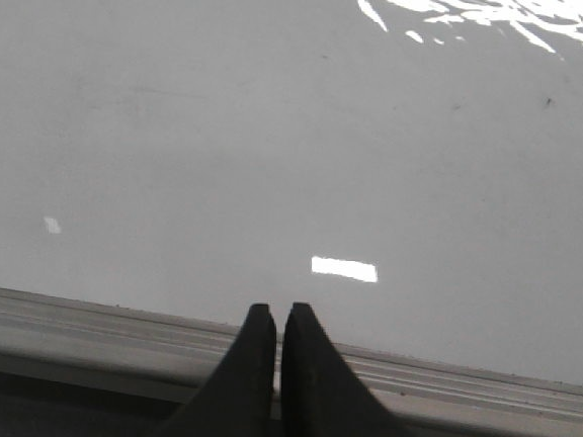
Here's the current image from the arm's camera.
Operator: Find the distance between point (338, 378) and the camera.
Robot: 8.3 cm
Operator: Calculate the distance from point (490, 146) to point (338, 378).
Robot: 11.8 cm
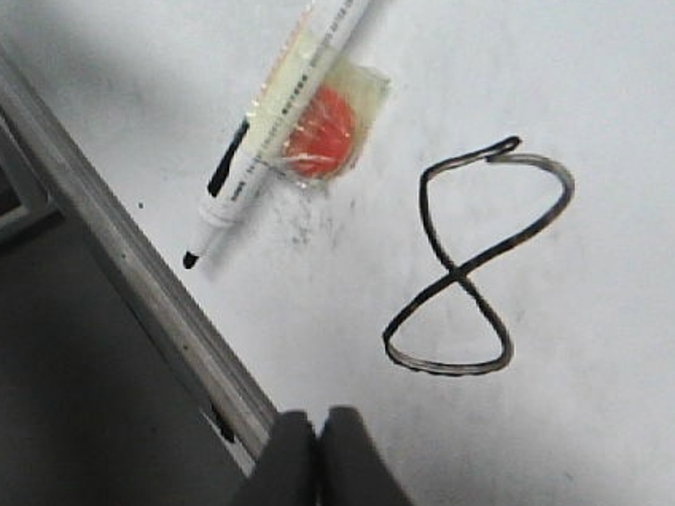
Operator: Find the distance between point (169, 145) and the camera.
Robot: 30.0 cm
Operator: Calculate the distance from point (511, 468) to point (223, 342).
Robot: 11.7 cm
